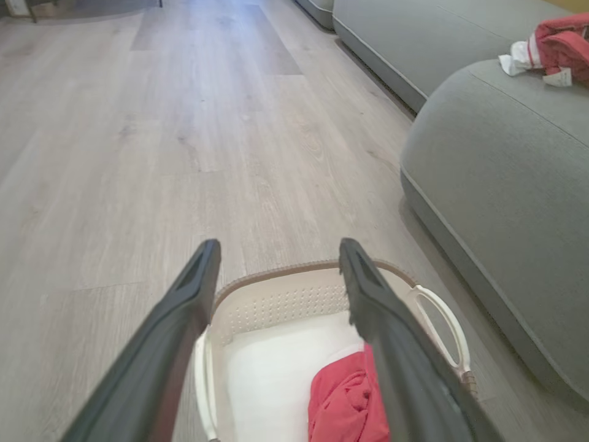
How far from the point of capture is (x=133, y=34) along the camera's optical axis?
141.9cm

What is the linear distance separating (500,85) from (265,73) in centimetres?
97.6

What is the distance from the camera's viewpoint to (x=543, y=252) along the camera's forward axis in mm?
389

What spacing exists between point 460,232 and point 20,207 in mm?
909

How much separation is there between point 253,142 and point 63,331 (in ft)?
2.076

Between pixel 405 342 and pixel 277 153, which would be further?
pixel 277 153

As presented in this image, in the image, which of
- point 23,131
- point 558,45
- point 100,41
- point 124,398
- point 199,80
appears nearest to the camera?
point 124,398

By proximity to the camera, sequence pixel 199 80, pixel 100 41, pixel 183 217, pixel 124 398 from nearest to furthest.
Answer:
pixel 124 398
pixel 183 217
pixel 199 80
pixel 100 41

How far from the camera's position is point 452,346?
42.2cm

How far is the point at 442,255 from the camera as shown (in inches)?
25.66

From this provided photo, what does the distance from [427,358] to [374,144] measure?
0.929 metres

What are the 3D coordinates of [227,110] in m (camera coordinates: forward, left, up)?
(0.989, 0.228, 0.371)

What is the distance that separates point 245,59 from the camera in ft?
4.310

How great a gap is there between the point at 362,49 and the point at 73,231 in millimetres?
1260

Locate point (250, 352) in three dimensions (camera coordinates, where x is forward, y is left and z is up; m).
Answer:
(0.428, 0.064, -0.186)

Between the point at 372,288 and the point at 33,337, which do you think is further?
the point at 33,337

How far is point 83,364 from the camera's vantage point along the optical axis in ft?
1.463

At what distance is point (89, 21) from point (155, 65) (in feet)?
2.591

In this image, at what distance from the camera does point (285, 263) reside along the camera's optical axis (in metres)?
0.605

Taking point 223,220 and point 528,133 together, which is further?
point 223,220

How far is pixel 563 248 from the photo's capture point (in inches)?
14.40

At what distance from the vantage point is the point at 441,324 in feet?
1.460

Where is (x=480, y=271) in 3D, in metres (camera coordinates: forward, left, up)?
(0.490, -0.300, -0.081)
